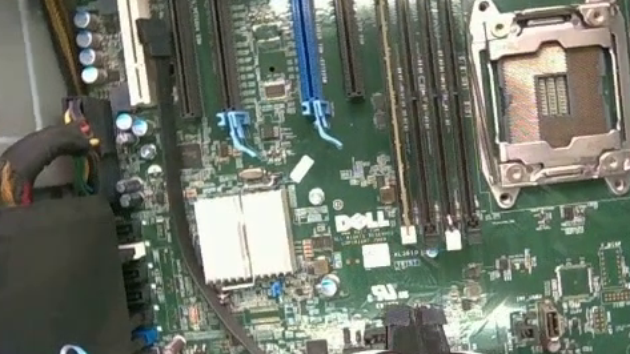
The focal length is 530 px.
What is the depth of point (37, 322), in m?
0.187
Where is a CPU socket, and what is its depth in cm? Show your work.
Pixel: (553, 105)
Opposite edges: (543, 9), (563, 181)
Size in pixels = sqrt((563 - 543)^2 + (181 - 9)^2) = 173 px
Real size ≈ 8.3 cm
Distance = focal length * real size / size in pixels = 530 * 8.3 / 173 = 25.4 cm
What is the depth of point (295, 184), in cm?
26.5
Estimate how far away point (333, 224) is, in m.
0.265
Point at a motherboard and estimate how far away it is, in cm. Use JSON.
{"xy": [426, 116], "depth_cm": 25.8}
